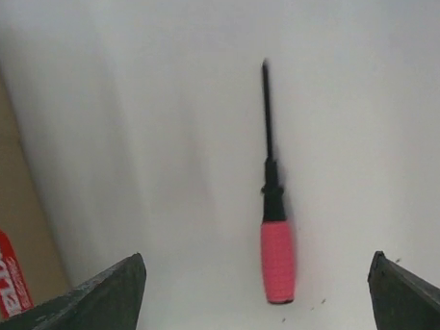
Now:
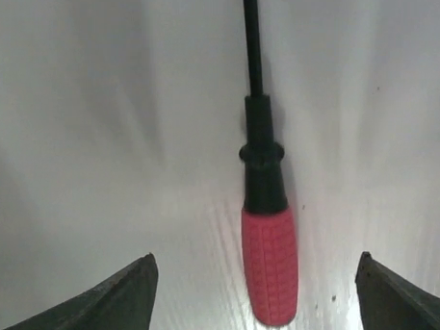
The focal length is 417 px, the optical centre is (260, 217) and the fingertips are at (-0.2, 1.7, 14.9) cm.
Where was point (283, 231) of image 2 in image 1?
[284, 234]
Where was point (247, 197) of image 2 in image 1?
[265, 214]
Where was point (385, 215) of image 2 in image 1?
[364, 233]
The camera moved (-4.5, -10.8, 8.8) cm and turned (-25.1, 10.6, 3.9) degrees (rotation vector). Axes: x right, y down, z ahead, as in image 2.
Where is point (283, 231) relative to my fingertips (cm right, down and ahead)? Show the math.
Same point in image 1: (284, 234)
Lens distortion: small
With the camera's turn undone = (284, 234) rotated by (25.1, -10.6, -3.9) degrees = (198, 42)
Parallax in y = 42 − 231 = -189 px
Pixels from centre = 42 − 217 = -175 px
Depth = (focal length × move down − pixels from centre × move ahead) / parallax = (417 × (-10.8) − (-175) × 8.8) / (-189) = (-4503.6 − (-1540)) / (-189) = -2963.6 / (-189) = 15.7 cm
Right of the camera = (x − centre x) × depth / focal length = (283 − 260) × 15.7 / 417 = 0.9 cm
Down from the camera = (y − centre y) × depth / focal length = (231 − 217) × 15.7 / 417 = 0.5 cm
Offset = (right, down, depth) − fingertips = (0.9, 0.5, 15.7) − (-0.2, 1.7, 14.9) = (1.1, -1.2, 0.8) cm
If I closed now, would that point be between the fingertips? maybe
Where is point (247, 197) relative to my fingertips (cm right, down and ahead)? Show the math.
Same point in image 1: (265, 214)
Lens distortion: small
With the camera's turn undone = (265, 214) rotated by (25.1, -10.6, -3.9) degrees = (175, 18)
Parallax in y = 18 − 197 = -179 px
Pixels from centre = 18 − 217 = -199 px
Depth = (focal length × move down − pixels from centre × move ahead) / parallax = (417 × (-10.8) − (-199) × 8.8) / (-179) = (-4503.6 − (-1751.2)) / (-179) = -2752.4 / (-179) = 15.4 cm
Right of the camera = (x − centre x) × depth / focal length = (247 − 260) × 15.4 / 417 = -0.5 cm
Down from the camera = (y − centre y) × depth / focal length = (197 − 217) × 15.4 / 417 = -0.7 cm
Offset = (right, down, depth) − fingertips = (-0.5, -0.7, 15.4) − (-0.2, 1.7, 14.9) = (-0.3, -2.4, 0.5) cm
If I closed now, would that point be between the fingertips? no
